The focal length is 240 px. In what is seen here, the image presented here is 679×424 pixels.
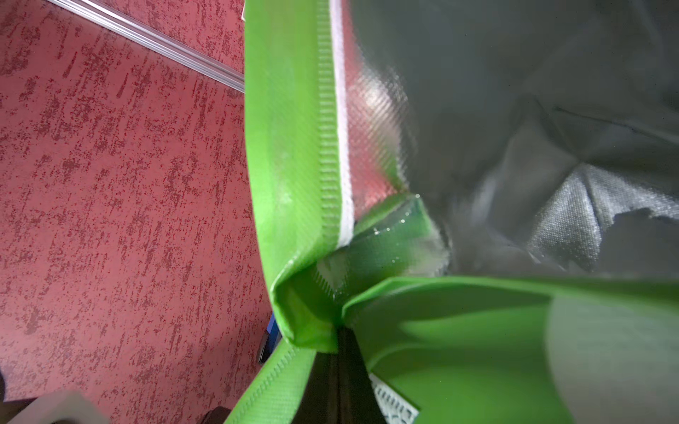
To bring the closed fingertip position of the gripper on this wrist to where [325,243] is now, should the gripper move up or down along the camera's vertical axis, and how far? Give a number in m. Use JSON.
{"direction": "up", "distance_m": 0.041}

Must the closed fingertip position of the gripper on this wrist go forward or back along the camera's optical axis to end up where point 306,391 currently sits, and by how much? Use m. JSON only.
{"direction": "back", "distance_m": 0.030}

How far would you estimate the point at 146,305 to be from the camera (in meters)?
0.524

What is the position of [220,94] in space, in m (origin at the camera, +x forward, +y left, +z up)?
(0.672, 0.323, 0.297)

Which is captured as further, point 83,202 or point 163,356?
point 163,356

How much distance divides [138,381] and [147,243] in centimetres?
27.0

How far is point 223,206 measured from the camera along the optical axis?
639mm

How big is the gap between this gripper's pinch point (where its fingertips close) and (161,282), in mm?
609

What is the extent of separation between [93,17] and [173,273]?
56.3 centimetres

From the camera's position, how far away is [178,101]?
0.609 metres

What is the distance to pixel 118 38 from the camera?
0.555 metres

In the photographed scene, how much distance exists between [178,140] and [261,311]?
472 mm

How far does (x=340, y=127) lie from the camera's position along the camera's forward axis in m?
0.062

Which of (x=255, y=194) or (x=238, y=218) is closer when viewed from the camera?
(x=255, y=194)

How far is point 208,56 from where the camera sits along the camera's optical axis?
2.085 ft

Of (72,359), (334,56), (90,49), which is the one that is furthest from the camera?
(90,49)

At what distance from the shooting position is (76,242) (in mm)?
477

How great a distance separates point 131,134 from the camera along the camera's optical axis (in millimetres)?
548

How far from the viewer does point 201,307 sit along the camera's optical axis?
1.905 ft

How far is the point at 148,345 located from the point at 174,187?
0.333 m

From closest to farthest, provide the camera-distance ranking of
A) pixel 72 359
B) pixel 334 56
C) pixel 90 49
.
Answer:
1. pixel 334 56
2. pixel 72 359
3. pixel 90 49

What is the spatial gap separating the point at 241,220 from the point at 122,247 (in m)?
0.254

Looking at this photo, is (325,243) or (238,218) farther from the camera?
(238,218)

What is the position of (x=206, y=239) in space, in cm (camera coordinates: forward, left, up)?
(60.6, 32.7, -7.4)

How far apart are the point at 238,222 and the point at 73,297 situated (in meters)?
0.337

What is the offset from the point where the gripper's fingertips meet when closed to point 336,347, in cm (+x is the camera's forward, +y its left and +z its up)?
(-1.3, 0.0, 0.5)

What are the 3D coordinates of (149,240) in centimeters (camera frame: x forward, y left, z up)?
(54.2, 42.4, -6.9)
